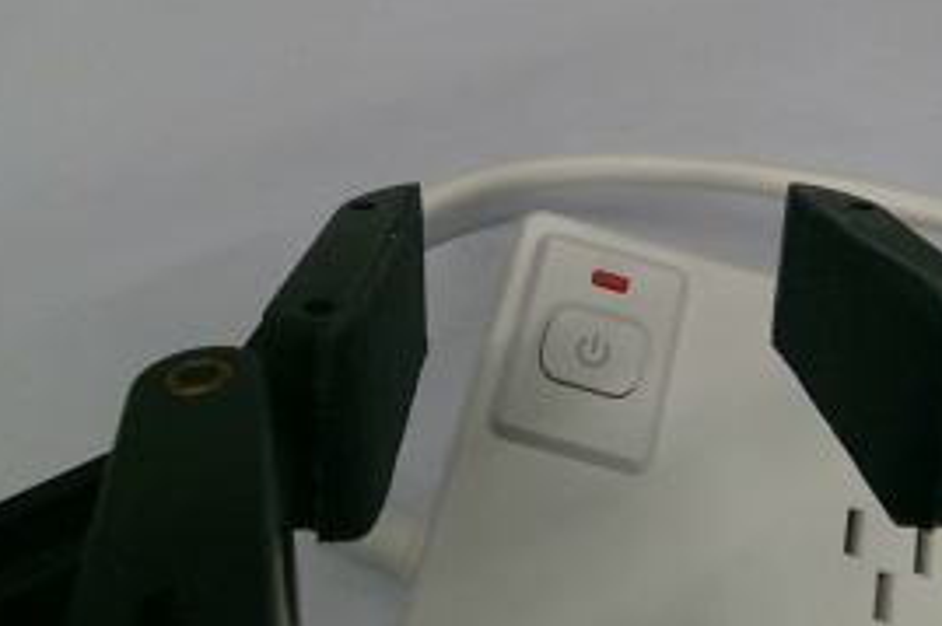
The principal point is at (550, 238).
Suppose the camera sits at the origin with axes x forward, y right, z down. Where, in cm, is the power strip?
(12.8, 1.9, 4.9)
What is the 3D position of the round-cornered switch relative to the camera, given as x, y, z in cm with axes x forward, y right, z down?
(13.5, 0.8, 2.0)
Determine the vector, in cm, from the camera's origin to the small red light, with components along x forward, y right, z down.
(14.0, 1.2, 0.8)
